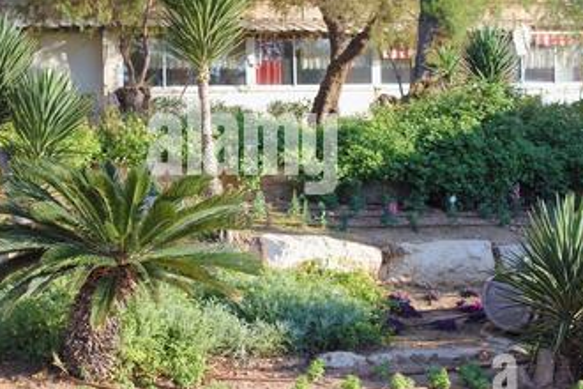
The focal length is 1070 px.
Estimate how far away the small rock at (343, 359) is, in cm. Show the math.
Endpoints: (319, 359), (366, 359)
Actual size ≈ 38.6 cm
Apparent size = 366 - 319 = 47 px
Depth = focal length × actual size / apparent size = 1070 × 38.6 / 47 = 878.8 cm
